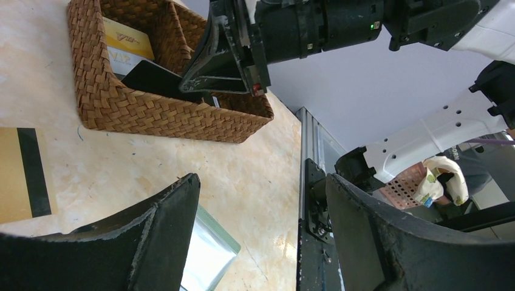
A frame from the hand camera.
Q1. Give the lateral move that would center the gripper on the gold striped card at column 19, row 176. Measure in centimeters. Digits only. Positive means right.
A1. -20.5

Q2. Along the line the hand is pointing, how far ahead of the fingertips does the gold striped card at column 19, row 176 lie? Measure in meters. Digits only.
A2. 0.040

